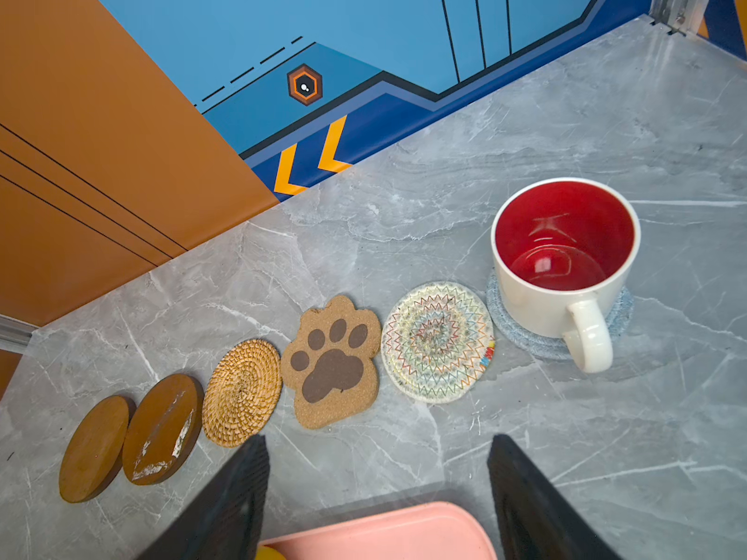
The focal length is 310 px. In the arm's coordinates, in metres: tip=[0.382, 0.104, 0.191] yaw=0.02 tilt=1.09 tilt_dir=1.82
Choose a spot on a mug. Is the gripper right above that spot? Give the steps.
Mug: at (566, 226)
Spot straight below the gripper: (476, 471)
Offset right in the picture ~ 0.101 m
Offset up in the picture ~ 0.151 m
Picture right, in the arm's axes = (cos(yaw), sin(yaw)) = (cos(0.02), sin(0.02)) = (1.000, 0.020)
Picture up, in the arm's axes = (-sin(yaw), cos(yaw)) = (-0.020, 1.000)
Move = offset right * picture right + offset up * picture up = 0.101 * (1.000, 0.020) + 0.151 * (-0.020, 1.000) = (0.098, 0.153) m
Target = tip + move = (0.382, 0.104) + (0.098, 0.153) = (0.480, 0.257) m
Distance to move = sqrt(0.098**2 + 0.153**2) = 0.182 m
Lined up (within 0.02 m)? 0.182 >= 0.02, so no
